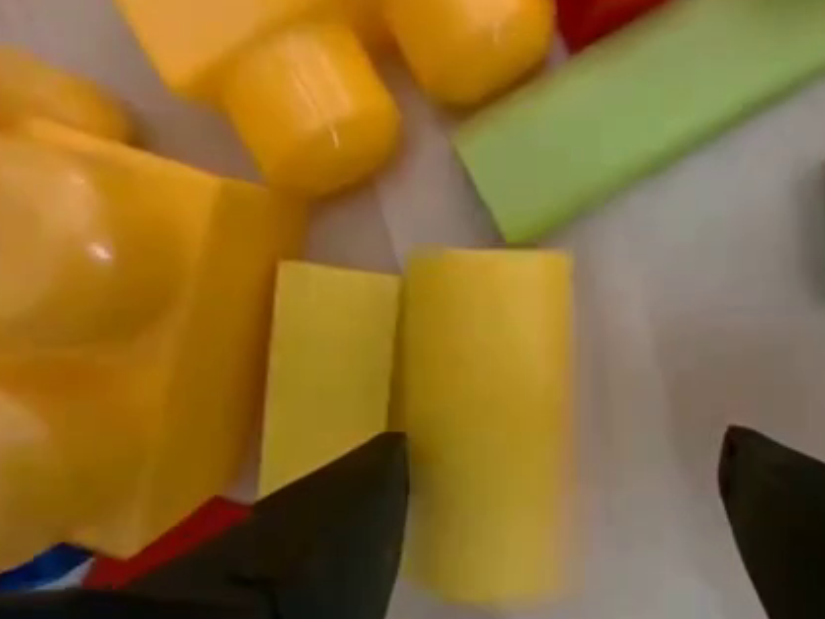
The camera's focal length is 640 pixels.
Q: If you faced the camera, which of your ears, right or left, would be farther from the large yellow studded brick near (54, 328)?
A: left
Q: Drawing a vertical line through the large yellow studded brick near (54, 328), how many of the small yellow block near (481, 403) and the large yellow studded brick near (54, 328) lie strictly to its left in the picture: none or one?
A: none
